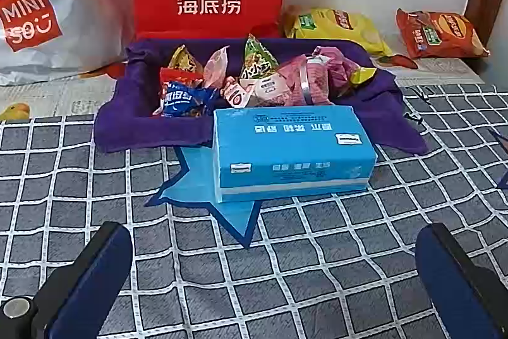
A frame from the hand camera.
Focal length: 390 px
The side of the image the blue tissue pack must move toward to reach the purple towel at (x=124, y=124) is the left.
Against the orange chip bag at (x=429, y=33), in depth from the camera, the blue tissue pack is closer.
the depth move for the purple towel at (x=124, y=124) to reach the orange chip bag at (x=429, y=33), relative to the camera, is farther
